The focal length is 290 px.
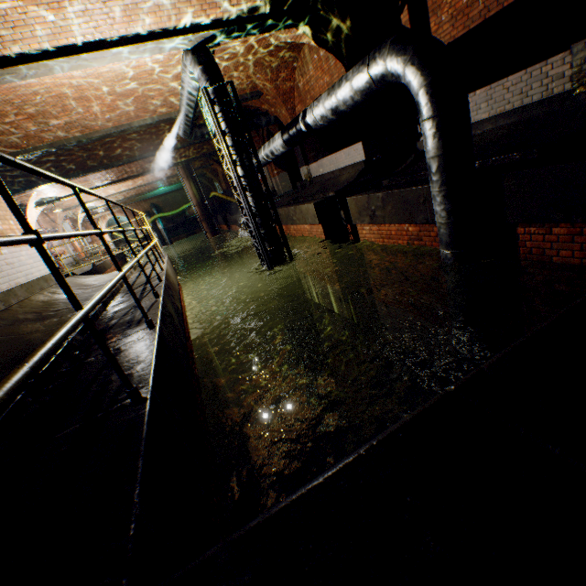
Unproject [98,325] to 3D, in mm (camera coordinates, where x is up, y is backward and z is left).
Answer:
(-389, -3508, 2329)

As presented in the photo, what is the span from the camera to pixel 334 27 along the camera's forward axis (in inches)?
296

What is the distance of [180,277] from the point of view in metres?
35.5

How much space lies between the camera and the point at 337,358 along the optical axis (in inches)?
384

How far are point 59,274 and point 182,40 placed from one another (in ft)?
24.8

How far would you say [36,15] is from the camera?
487 cm

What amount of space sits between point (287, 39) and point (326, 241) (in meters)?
5.86

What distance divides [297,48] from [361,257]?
773cm

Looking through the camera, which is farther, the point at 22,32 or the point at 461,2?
the point at 461,2

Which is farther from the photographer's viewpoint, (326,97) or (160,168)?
(160,168)

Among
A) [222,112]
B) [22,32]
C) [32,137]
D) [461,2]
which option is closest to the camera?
[22,32]

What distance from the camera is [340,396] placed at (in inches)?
328

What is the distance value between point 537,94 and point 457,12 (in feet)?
7.51

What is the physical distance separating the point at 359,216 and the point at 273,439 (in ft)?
19.3

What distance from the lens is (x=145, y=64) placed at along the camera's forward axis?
7.61m

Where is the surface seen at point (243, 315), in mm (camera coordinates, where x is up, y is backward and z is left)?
(-1309, -17094, 2911)

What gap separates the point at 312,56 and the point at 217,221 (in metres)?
21.6

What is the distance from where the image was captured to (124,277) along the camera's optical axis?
251 cm

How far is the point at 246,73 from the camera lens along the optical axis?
1030cm

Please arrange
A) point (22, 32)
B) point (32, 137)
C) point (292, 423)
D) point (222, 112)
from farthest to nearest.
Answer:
point (32, 137) > point (292, 423) > point (222, 112) > point (22, 32)

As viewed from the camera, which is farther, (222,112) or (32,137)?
(32,137)

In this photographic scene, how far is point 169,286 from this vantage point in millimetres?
5367

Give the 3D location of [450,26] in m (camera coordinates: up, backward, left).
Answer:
(5.30, -5.82, -3.14)
